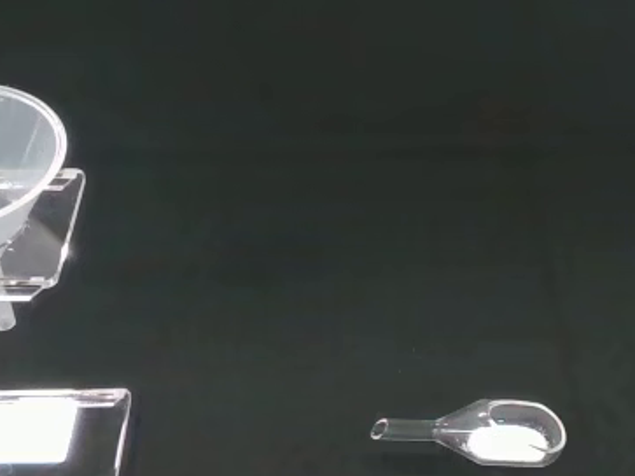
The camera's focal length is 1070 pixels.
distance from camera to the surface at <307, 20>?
936mm
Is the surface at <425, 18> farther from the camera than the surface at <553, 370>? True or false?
True
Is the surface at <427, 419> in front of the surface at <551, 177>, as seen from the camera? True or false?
True
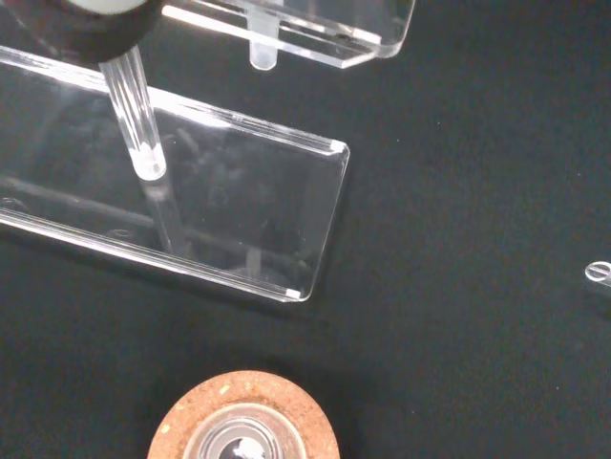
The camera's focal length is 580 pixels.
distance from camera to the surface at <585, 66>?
376mm
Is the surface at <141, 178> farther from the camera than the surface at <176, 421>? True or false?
True
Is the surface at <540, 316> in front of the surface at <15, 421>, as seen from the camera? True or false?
False
